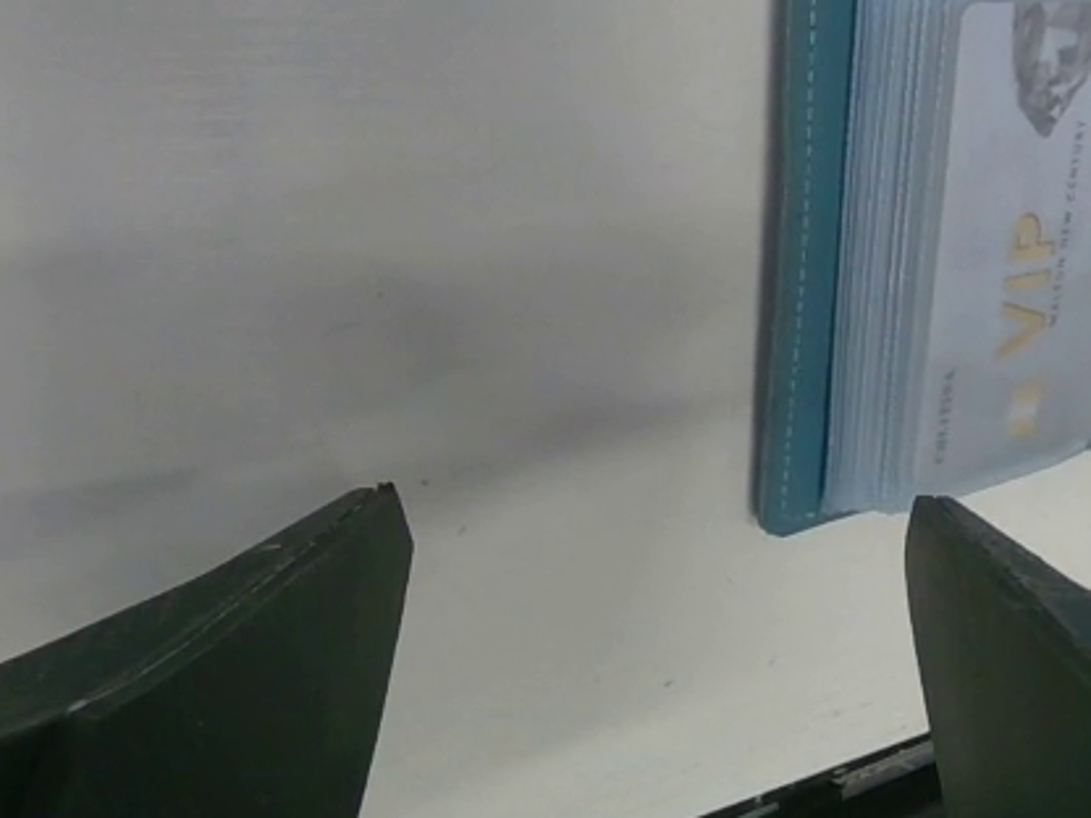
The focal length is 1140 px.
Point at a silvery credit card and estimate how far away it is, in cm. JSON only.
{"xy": [1060, 58], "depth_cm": 19.2}
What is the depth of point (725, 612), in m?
0.22
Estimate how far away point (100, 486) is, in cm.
15.5
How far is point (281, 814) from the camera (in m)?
0.10
